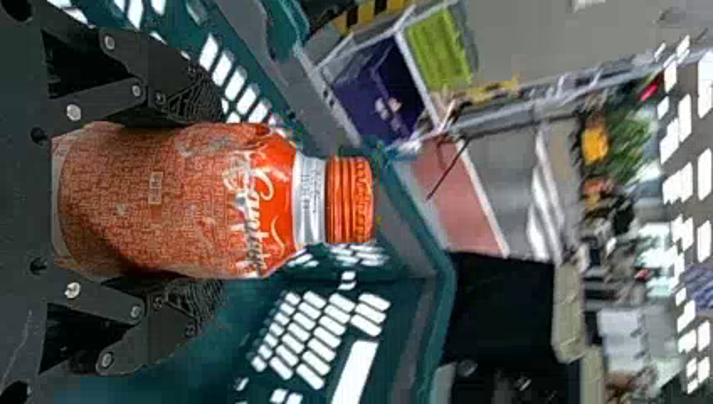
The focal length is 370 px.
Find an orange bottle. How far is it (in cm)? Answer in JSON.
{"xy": [199, 201], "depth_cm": 12.4}
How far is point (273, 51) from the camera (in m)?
0.23
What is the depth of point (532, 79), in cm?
182.5
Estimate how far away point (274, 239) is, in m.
0.13
